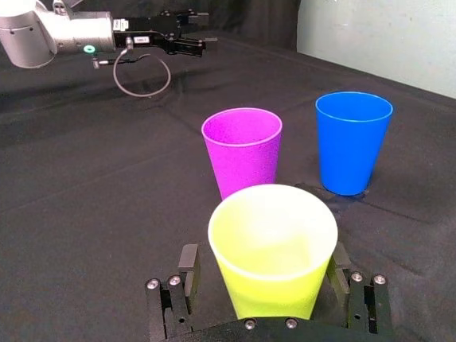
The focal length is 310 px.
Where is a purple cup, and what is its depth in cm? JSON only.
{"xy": [242, 135], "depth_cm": 28.4}
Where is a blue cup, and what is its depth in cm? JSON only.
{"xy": [359, 146], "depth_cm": 25.5}
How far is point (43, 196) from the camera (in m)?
0.318
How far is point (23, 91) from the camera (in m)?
0.589
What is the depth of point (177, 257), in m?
0.246
